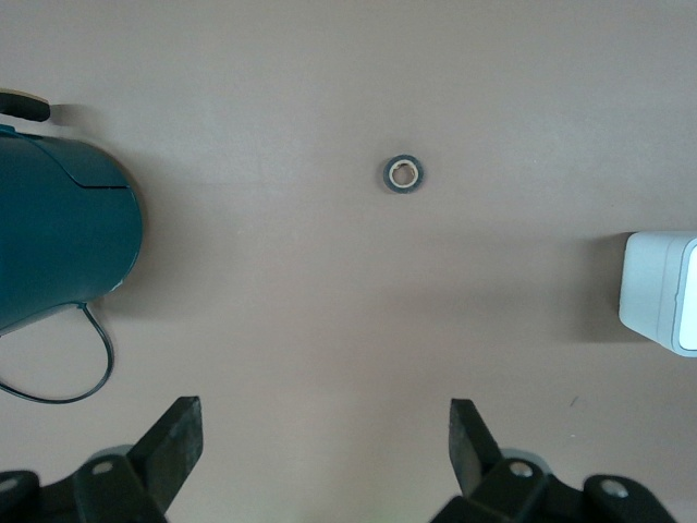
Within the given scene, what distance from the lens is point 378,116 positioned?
578 millimetres

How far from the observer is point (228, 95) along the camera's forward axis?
0.574 m

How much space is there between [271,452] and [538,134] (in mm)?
621

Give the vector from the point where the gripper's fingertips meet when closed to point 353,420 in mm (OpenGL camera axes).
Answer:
(13, -178, -493)

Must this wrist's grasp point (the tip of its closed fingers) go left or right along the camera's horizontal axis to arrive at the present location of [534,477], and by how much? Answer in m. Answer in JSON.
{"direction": "right", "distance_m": 0.054}

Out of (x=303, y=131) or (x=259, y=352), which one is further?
(x=259, y=352)

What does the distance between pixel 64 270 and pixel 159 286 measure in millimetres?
178

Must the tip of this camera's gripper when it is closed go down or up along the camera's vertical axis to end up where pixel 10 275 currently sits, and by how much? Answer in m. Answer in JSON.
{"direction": "up", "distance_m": 0.054}

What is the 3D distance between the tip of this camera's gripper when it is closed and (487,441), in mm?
68

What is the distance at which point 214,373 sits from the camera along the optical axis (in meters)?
0.644

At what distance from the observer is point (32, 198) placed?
0.400m

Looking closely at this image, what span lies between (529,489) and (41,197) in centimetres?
48.6

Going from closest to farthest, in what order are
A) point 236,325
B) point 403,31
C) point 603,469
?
1. point 403,31
2. point 236,325
3. point 603,469

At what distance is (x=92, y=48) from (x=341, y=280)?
46.2cm

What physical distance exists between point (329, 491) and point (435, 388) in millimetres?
244

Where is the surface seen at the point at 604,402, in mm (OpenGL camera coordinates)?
(394, -213, -652)

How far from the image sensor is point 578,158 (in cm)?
58.8

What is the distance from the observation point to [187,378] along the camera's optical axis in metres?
0.646

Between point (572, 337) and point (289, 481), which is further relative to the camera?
point (289, 481)

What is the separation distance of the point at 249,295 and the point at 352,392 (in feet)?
0.707

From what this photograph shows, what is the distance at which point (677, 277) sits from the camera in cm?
50.3

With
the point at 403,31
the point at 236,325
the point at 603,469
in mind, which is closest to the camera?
the point at 403,31

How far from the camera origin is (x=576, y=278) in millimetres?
618

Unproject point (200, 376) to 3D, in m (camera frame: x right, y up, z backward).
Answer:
(-0.232, -0.169, -0.646)

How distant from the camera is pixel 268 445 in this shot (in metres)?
0.666

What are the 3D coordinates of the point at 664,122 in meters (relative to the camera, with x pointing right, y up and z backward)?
(0.433, 0.199, -0.579)
